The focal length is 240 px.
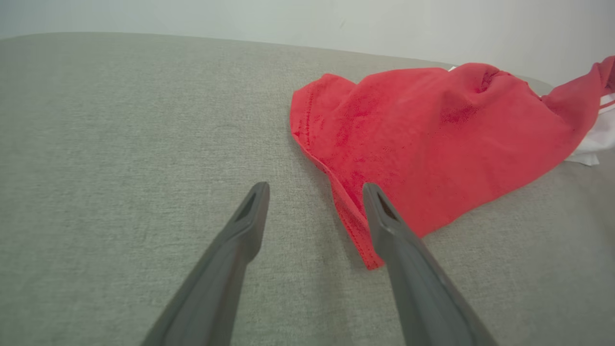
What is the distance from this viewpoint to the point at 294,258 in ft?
0.445

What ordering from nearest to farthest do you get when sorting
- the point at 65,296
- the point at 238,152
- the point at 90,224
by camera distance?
the point at 65,296, the point at 90,224, the point at 238,152

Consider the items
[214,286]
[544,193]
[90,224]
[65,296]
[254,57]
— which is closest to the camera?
[214,286]

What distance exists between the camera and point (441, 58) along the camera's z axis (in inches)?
24.11

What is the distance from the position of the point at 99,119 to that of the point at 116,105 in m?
0.020

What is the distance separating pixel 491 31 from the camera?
0.578 meters

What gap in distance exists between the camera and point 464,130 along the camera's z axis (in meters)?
0.198

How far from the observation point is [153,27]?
46.3 centimetres

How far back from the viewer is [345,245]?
0.145 m

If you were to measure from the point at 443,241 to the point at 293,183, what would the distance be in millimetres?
113

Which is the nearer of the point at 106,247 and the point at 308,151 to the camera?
the point at 106,247

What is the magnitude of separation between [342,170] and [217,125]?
0.354 ft

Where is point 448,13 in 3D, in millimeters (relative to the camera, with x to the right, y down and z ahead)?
(339, -409, 534)

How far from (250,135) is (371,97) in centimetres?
10.7

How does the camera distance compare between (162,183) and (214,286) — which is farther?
(162,183)

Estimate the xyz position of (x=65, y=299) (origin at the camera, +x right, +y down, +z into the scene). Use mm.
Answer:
(-120, 57, 106)

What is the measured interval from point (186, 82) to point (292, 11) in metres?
0.387

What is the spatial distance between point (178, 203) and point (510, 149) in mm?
268

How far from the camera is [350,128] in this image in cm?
18.5

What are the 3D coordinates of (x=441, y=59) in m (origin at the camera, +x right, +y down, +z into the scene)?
(0.361, -0.337, 0.612)

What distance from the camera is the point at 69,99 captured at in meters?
0.186

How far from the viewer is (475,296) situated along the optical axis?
14.0cm
